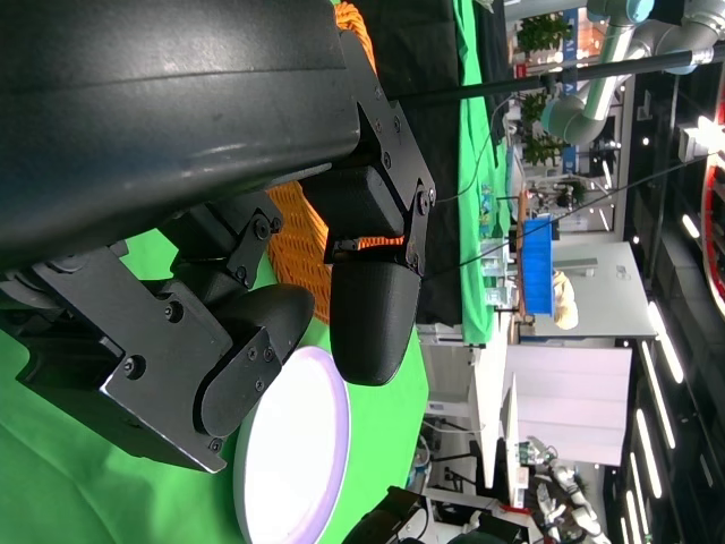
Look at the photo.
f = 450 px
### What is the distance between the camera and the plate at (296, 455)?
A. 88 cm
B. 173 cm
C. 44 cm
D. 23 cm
C

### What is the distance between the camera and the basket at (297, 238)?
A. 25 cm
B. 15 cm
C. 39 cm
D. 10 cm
C

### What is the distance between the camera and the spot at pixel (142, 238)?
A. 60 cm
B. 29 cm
B

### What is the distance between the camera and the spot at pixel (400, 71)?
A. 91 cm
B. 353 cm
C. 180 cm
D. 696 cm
A

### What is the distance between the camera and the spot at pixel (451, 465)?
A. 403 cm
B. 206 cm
A

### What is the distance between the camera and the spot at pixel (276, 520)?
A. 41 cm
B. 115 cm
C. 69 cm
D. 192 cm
A

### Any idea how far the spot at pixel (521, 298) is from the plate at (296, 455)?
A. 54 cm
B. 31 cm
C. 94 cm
C

